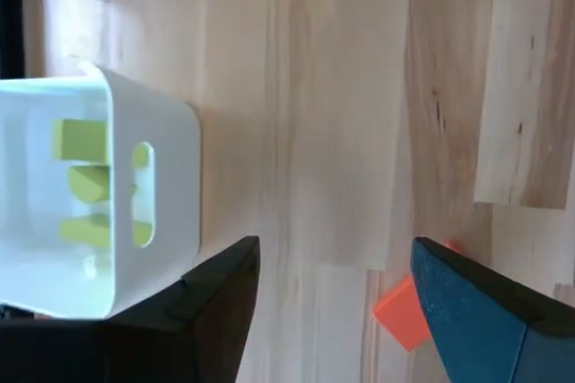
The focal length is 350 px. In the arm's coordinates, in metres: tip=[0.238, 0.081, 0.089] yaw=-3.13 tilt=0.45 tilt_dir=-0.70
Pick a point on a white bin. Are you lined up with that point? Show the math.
White bin: at (32, 271)
Spot straight below the gripper: (387, 215)
Error right in the image: about -0.249 m
Error up in the image: about -0.044 m
Image right, in the arm's axes = (cos(yaw), sin(yaw)) = (cos(-3.13), sin(-3.13)) = (-1.000, -0.012)
Image up, in the arm's axes = (-sin(yaw), cos(yaw)) = (0.012, -1.000)
Move = error right * image right + error up * image up = -0.249 * (-1.000, -0.012) + (-0.044) * (0.012, -1.000) = (0.248, 0.047) m
Target = tip + move = (0.238, 0.081) + (0.248, 0.047) = (0.486, 0.128) m
Distance to move = sqrt(0.248^2 + 0.047^2) = 0.252 m
Lined up (within 0.02 m)? 0.252 >= 0.02, so no
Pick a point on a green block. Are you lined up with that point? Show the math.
Green block: at (81, 229)
Spot straight below the gripper: (387, 215)
Error right in the image: about -0.212 m
Error up in the image: about -0.013 m
Image right, in the arm's axes = (cos(yaw), sin(yaw)) = (cos(-3.13), sin(-3.13)) = (-1.000, -0.012)
Image up, in the arm's axes = (-sin(yaw), cos(yaw)) = (0.012, -1.000)
Move = error right * image right + error up * image up = -0.212 * (-1.000, -0.012) + (-0.013) * (0.012, -1.000) = (0.212, 0.016) m
Target = tip + move = (0.238, 0.081) + (0.212, 0.016) = (0.450, 0.097) m
Distance to move = sqrt(0.212^2 + 0.016^2) = 0.213 m
Lined up (within 0.02 m)? 0.213 >= 0.02, so no
